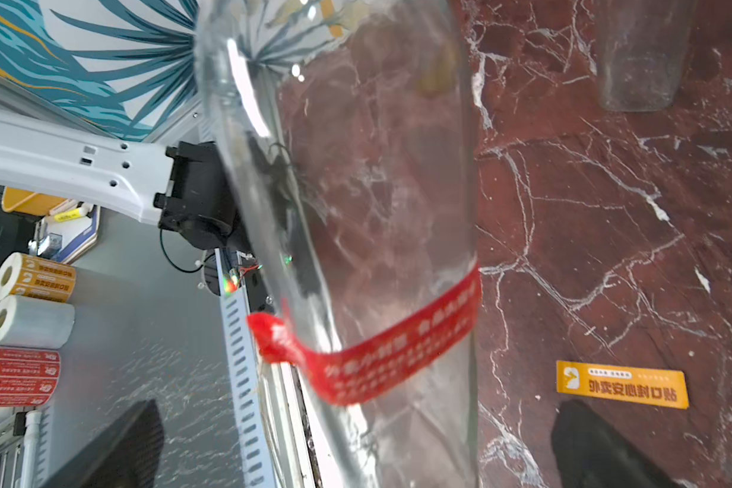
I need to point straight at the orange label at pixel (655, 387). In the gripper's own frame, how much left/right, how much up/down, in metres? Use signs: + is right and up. 0.203, -0.143
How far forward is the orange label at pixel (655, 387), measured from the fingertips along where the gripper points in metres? 0.127
